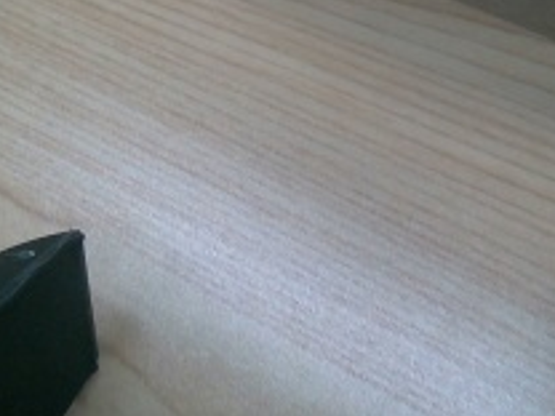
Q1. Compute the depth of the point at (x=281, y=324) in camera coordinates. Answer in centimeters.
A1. 9.9 centimeters.

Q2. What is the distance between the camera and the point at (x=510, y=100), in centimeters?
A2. 11.7 centimeters.

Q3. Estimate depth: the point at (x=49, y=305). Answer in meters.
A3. 0.074 meters.

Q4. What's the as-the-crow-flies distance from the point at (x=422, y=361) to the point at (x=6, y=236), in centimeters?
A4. 7.8 centimeters.

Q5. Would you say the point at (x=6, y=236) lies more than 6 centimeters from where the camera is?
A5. Yes.

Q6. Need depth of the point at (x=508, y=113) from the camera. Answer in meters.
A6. 0.116 meters.

